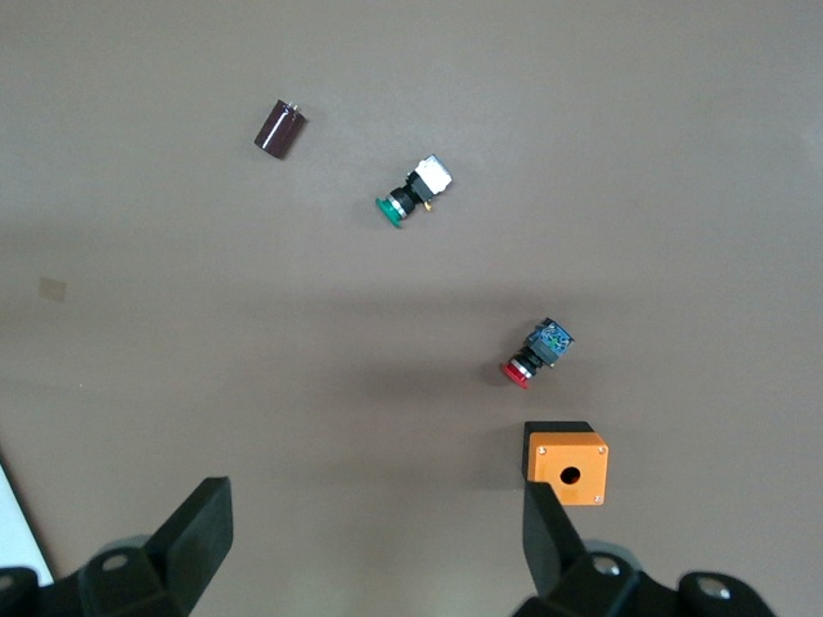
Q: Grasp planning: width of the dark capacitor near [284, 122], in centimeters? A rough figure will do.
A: It measures about 3 cm.
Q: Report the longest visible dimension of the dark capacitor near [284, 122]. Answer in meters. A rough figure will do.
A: Approximately 0.05 m.
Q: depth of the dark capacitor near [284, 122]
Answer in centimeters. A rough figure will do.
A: About 50 cm.
